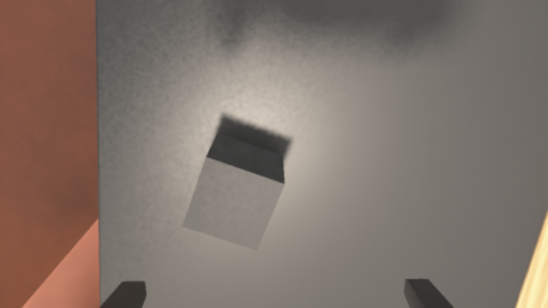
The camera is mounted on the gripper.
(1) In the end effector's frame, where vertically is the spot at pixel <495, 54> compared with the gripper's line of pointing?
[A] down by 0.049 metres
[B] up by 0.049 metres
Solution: B
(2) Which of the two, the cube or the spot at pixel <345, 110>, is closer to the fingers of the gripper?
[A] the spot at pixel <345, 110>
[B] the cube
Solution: B
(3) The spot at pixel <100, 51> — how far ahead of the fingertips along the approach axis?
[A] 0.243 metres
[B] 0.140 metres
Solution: B
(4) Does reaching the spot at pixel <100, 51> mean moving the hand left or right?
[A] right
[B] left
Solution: B
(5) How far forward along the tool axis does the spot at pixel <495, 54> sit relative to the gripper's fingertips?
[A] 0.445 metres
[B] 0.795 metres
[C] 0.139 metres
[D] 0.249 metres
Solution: C
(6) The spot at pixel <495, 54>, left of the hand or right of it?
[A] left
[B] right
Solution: B
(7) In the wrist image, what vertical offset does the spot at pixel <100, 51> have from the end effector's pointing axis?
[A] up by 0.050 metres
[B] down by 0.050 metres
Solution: A
